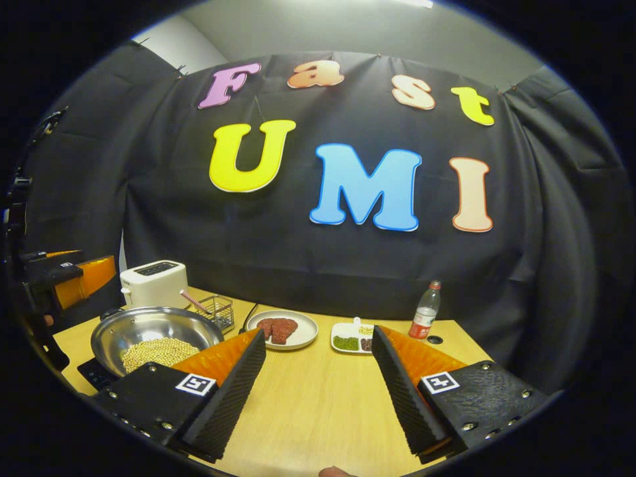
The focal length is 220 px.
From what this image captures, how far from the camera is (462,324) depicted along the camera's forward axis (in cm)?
61.1

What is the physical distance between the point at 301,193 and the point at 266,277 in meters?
0.338

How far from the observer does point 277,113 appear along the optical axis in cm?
65.5

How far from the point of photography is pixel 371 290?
25.88 inches

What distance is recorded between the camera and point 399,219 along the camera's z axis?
2.061 ft

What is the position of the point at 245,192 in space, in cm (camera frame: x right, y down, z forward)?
(-24.9, -18.1, 68.5)

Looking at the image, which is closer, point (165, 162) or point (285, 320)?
point (285, 320)

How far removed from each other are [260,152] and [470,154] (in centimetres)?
75.8

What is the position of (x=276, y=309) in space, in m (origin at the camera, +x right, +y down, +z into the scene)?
(-0.144, 0.281, 0.691)

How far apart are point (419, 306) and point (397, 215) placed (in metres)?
0.316

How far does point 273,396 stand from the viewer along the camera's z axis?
0.295 meters

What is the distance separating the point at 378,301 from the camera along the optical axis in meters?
0.656

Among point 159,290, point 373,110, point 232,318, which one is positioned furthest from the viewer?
point 373,110

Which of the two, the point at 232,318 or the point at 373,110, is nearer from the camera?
the point at 232,318

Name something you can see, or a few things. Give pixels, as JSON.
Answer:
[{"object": "induction cooktop", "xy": [91, 373]}]

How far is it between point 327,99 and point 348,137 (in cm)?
21.6

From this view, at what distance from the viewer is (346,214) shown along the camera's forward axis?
0.652 metres

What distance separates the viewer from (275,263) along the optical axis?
27.32 inches
